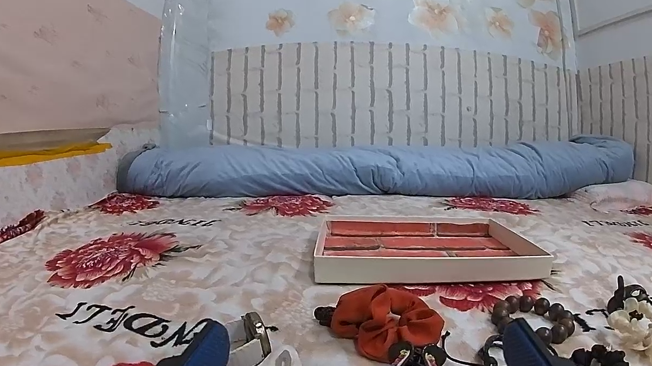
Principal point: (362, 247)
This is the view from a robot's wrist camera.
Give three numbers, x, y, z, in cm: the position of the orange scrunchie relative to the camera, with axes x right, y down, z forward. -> (-0.1, 7.6, 27.8)
